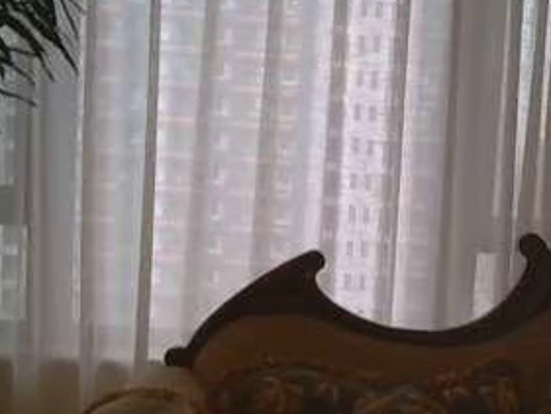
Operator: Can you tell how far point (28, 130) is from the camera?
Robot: Approx. 259 cm
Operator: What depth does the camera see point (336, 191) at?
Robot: Approx. 251 cm
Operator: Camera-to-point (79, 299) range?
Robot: Approx. 256 cm
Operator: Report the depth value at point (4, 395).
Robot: Approx. 260 cm
